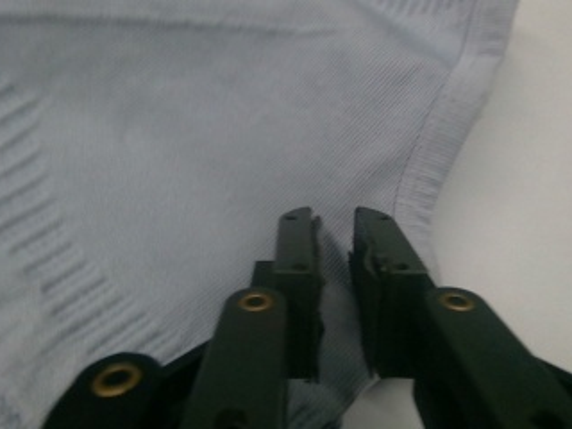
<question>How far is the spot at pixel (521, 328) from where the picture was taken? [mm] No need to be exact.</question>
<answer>~121 millimeters.</answer>
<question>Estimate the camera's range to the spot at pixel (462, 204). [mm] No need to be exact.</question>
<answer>~143 millimeters.</answer>
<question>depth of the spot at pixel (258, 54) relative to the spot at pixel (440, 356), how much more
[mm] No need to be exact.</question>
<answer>~119 millimeters.</answer>
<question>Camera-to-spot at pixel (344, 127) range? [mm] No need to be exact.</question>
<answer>~162 millimeters.</answer>
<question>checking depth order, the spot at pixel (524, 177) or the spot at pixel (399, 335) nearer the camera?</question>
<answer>The spot at pixel (399, 335).</answer>
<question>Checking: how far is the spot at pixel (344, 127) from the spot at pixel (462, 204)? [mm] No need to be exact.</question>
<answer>~56 millimeters.</answer>
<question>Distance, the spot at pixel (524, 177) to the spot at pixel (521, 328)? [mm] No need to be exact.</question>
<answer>~64 millimeters.</answer>
